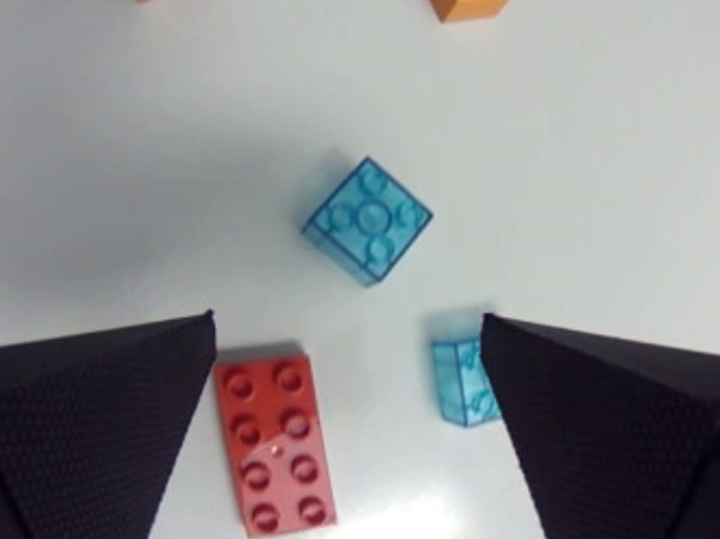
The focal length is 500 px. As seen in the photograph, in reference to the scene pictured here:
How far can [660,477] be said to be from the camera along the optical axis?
0.053 meters

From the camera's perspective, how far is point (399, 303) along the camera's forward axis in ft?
0.593

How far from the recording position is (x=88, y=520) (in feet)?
0.200

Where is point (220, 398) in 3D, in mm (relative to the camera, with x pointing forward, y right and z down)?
(152, -44, 43)

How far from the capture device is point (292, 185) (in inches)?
6.94

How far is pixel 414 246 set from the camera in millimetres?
185

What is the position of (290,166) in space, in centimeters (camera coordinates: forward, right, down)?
(17.7, -2.5, -3.7)

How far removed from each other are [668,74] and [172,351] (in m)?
0.296

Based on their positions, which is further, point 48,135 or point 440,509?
point 440,509

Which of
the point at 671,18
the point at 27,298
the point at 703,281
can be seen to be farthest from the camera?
the point at 671,18

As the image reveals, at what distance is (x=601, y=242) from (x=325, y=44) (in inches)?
5.90

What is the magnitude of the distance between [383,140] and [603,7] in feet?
0.562

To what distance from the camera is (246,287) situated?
16.8 centimetres

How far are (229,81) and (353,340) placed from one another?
0.107 meters

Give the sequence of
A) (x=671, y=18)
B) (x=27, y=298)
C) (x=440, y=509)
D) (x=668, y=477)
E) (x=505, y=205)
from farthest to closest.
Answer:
(x=671, y=18)
(x=505, y=205)
(x=440, y=509)
(x=27, y=298)
(x=668, y=477)

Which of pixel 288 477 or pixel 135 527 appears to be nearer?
pixel 135 527

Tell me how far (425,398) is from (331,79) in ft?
0.420

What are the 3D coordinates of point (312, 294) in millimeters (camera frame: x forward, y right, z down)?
(174, -17, 9)

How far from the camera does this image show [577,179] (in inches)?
8.21

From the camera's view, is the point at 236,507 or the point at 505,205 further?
the point at 505,205

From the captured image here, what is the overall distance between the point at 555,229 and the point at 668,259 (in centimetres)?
7.6

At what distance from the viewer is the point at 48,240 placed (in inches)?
5.98

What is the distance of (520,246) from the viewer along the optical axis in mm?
196
